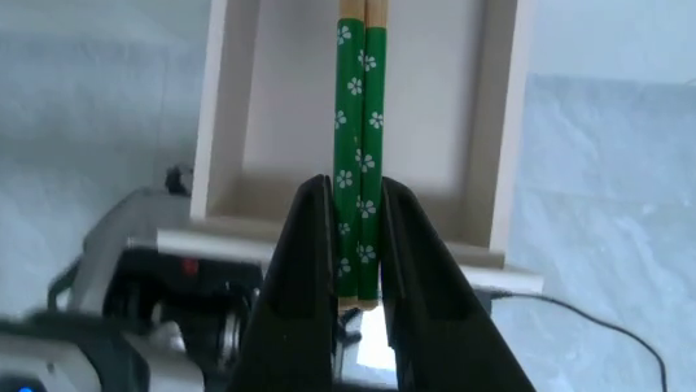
Query: Tell me the distance from the camera to pixel (490,100). Answer in cm. Number only.
Result: 54.4
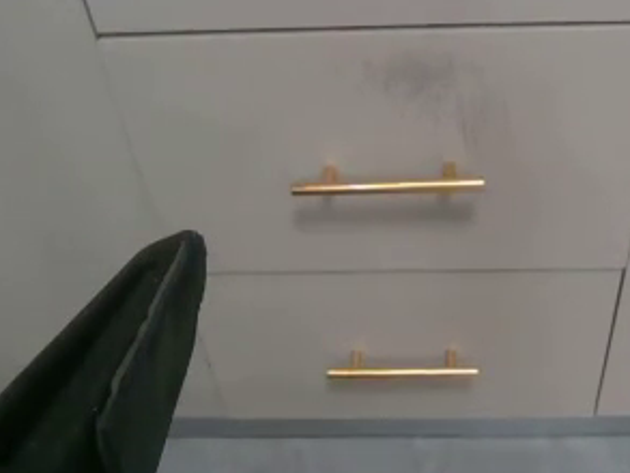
Query: Tell me the distance from the camera to pixel (465,239). Answer in cm. Number only.
Result: 61.6
